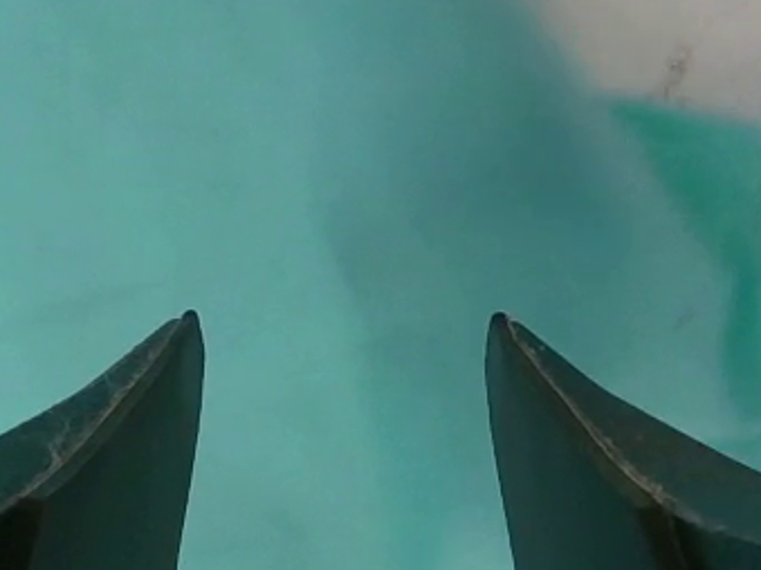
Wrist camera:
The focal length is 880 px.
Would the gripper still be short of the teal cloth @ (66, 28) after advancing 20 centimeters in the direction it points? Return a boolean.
false
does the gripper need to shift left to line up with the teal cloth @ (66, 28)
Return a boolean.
true
